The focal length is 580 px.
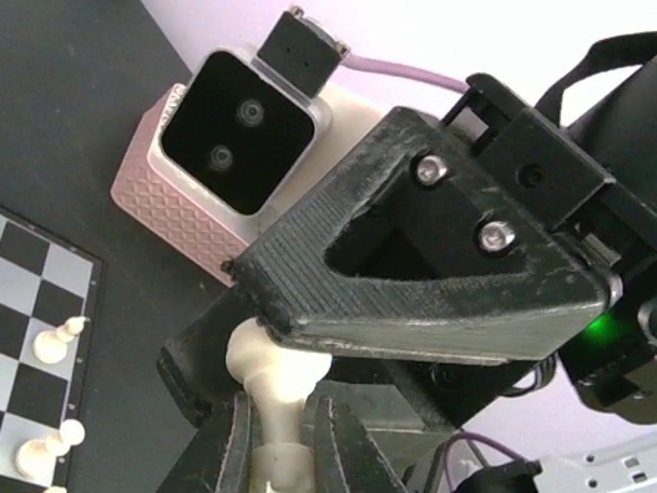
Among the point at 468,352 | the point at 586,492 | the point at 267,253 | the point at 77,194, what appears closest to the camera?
the point at 267,253

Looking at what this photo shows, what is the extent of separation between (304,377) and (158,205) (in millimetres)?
415

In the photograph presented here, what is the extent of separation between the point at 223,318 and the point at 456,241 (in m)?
0.055

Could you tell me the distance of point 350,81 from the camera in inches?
28.98

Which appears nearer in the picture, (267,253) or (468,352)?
(267,253)

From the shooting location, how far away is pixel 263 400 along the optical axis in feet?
0.304

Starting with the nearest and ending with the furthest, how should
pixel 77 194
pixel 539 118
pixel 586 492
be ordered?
1. pixel 539 118
2. pixel 586 492
3. pixel 77 194

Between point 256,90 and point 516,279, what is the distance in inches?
3.79

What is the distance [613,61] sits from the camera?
0.197 metres

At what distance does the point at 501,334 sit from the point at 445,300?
0.64 inches

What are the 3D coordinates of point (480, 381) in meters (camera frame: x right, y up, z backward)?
(0.037, -0.033, -0.146)

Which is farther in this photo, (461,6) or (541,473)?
(461,6)

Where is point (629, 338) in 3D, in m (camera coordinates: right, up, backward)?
(0.113, -0.035, -0.227)

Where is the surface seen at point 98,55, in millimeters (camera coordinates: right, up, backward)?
(-248, 206, -600)

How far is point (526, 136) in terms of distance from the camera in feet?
0.473

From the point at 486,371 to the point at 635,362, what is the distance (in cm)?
11.3

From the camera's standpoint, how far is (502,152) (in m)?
0.146

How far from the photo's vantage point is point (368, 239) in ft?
0.509

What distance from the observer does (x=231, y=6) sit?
2.531ft

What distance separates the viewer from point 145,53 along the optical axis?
69.6cm

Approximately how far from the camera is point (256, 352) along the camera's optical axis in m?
0.095

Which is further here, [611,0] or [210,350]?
[611,0]
